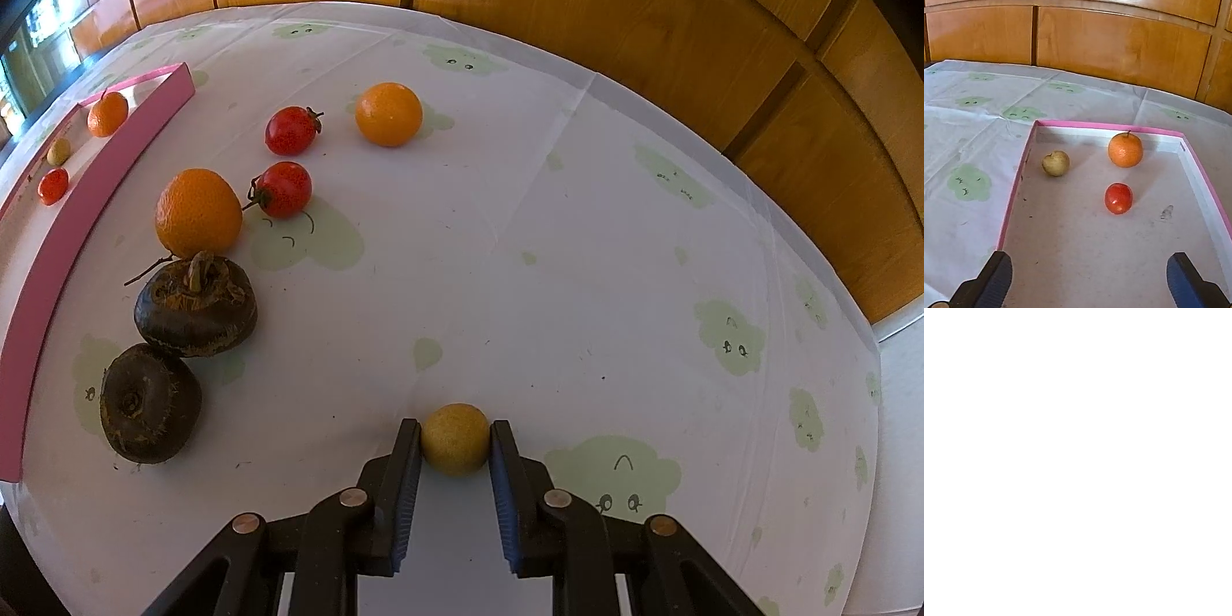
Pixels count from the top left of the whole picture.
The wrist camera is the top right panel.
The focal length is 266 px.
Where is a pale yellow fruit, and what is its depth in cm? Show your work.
Location: (1055, 163)
Edge pixels: (1044, 170), (1069, 157)
Span in pixels = √((1069 − 1044)² + (170 − 157)²) = 28 px
Physical span ≈ 2.8 cm
Depth = focal length × physical span / span in pixels = 266 × 2.8 / 28 = 26.6 cm
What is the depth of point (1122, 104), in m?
0.43
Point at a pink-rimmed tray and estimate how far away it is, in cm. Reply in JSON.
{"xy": [1221, 218], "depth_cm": 22.0}
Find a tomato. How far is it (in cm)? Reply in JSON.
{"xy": [1118, 198], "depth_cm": 23.1}
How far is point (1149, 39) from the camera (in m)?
0.46
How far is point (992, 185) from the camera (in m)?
0.26
